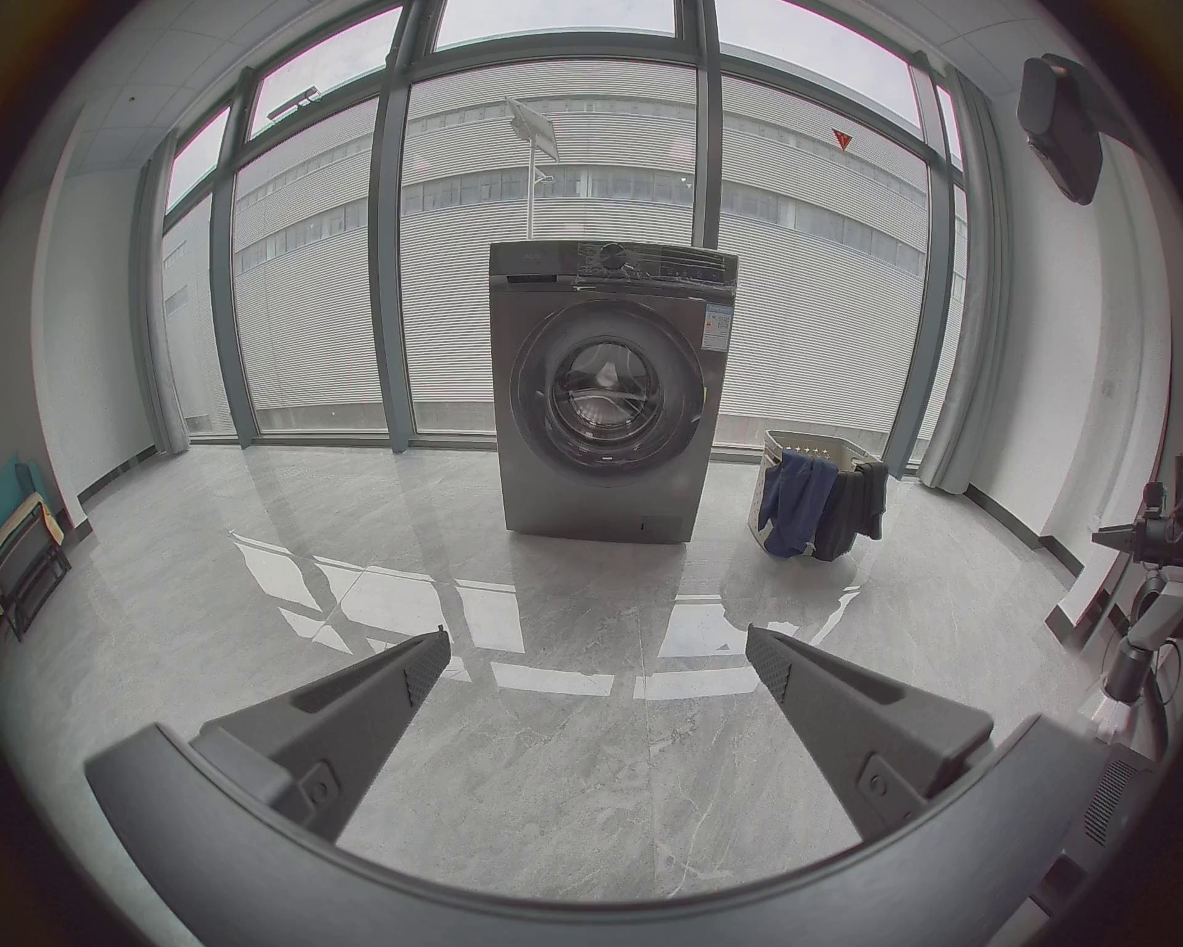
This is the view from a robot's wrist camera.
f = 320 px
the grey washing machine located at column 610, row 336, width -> around 57.6 centimeters
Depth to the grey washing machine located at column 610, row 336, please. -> around 72.2 centimeters
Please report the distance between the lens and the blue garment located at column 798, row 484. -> around 77.9 centimeters
